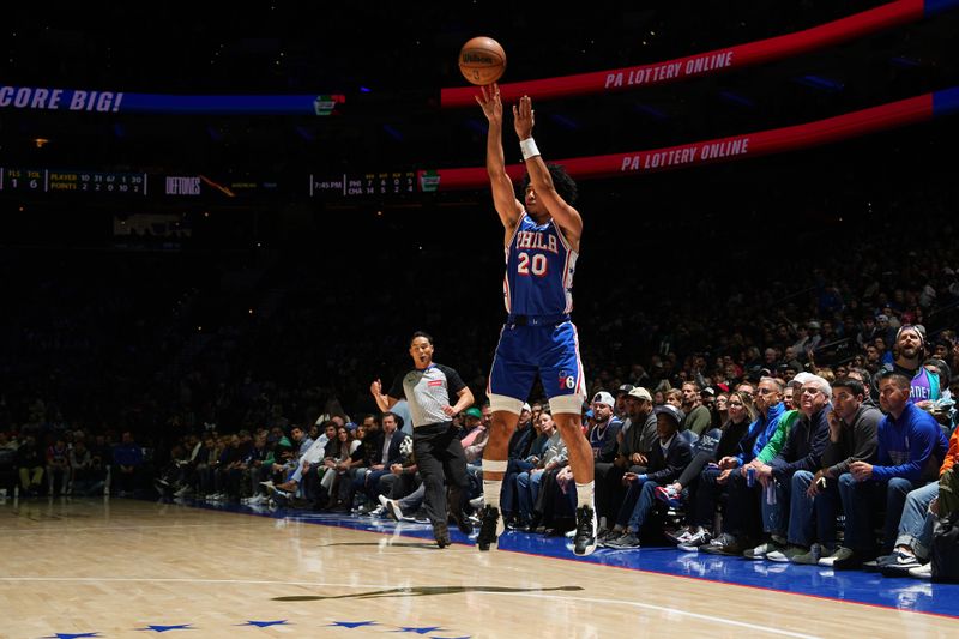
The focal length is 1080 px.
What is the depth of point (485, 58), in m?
6.27
